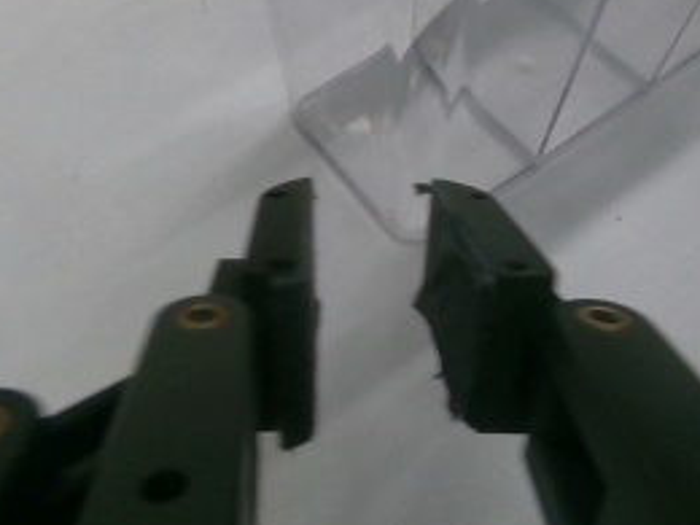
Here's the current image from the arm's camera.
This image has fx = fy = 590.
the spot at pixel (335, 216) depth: 15.3 centimetres
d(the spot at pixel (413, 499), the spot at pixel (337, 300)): 4.9 centimetres
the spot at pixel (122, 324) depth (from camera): 14.2 centimetres
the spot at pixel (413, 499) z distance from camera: 12.1 centimetres
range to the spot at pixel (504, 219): 9.8 centimetres
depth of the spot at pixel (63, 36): 18.9 centimetres
